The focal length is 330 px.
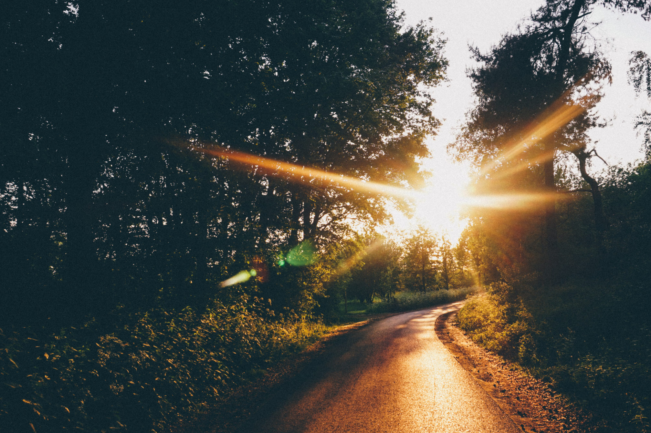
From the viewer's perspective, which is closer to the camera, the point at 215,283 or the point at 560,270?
the point at 215,283

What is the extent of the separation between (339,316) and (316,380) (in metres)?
18.8

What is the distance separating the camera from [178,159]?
8.22 m

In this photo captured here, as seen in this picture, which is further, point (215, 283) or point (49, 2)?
point (215, 283)

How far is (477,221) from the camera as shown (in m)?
25.1

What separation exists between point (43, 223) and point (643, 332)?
40.1ft

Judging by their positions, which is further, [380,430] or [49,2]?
[49,2]

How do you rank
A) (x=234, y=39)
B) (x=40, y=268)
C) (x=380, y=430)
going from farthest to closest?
(x=234, y=39)
(x=40, y=268)
(x=380, y=430)

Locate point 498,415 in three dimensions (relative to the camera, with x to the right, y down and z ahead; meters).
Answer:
(2.83, 3.24, 4.91)

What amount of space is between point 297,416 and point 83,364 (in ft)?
11.1

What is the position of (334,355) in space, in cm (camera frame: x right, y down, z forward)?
(33, 447, 1017)

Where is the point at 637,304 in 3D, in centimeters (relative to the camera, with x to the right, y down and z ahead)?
(795, 224, 756)

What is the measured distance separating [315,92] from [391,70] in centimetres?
364

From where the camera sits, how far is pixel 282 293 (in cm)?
1413

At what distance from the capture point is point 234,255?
1058 centimetres

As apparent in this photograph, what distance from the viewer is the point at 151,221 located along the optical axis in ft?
27.2

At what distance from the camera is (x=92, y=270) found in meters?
6.90

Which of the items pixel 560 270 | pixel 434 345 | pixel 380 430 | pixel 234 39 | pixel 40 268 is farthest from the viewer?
pixel 560 270

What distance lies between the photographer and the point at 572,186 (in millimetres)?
35685

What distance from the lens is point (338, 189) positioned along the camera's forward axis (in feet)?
54.5

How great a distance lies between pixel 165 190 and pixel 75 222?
198 cm

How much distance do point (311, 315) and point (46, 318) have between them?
38.4 ft

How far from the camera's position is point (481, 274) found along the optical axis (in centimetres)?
3026
